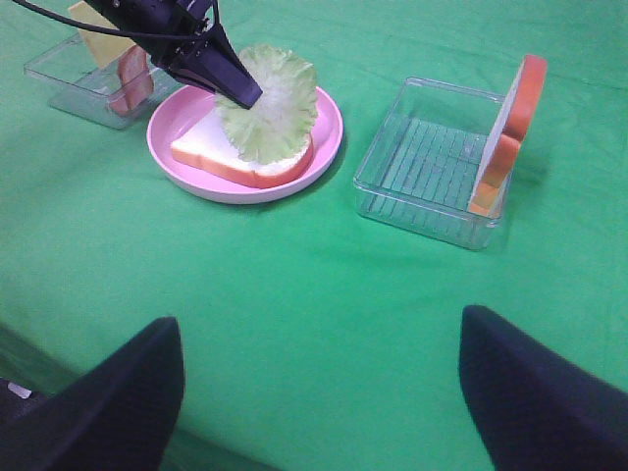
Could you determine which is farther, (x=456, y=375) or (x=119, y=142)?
(x=119, y=142)

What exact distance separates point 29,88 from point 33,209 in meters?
0.214

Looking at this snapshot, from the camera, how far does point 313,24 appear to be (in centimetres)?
72.6

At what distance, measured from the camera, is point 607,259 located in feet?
1.451

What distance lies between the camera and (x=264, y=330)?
1.296 ft

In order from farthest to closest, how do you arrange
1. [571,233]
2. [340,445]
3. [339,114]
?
[339,114], [571,233], [340,445]

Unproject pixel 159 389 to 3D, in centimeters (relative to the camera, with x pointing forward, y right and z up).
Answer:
(10.2, -3.2, -3.5)

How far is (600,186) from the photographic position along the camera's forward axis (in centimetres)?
50.4

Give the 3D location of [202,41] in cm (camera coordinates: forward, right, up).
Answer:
(41.9, -9.4, 15.0)

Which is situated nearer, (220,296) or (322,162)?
(220,296)

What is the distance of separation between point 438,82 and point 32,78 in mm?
465

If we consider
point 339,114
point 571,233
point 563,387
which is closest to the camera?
point 563,387

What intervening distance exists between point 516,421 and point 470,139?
49.9 cm

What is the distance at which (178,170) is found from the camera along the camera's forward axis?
0.509m

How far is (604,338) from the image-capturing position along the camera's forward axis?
15.40 inches

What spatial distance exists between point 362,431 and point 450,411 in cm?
6.5

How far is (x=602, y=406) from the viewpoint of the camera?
7.5cm

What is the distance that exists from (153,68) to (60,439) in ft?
2.015

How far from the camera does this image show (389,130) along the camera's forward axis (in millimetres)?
548

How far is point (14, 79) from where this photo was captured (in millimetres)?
622

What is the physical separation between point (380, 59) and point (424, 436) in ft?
1.595

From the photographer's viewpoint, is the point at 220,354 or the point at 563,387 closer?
the point at 563,387

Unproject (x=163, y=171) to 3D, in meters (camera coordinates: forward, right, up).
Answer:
(0.481, -0.147, 0.046)
